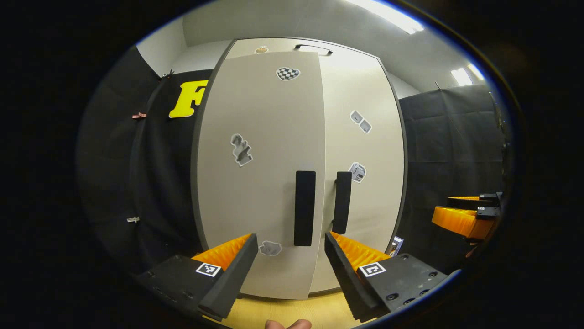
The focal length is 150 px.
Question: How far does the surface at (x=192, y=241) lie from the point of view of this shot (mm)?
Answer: 656mm from the camera.

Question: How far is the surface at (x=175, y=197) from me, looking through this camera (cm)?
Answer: 63.6cm.

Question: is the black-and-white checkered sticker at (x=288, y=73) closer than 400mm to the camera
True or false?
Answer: True

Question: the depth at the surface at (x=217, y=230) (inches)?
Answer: Looks like 9.5in.

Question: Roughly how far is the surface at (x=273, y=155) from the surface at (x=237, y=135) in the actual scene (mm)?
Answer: About 79mm apart.

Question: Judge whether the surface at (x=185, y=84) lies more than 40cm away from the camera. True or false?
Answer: True

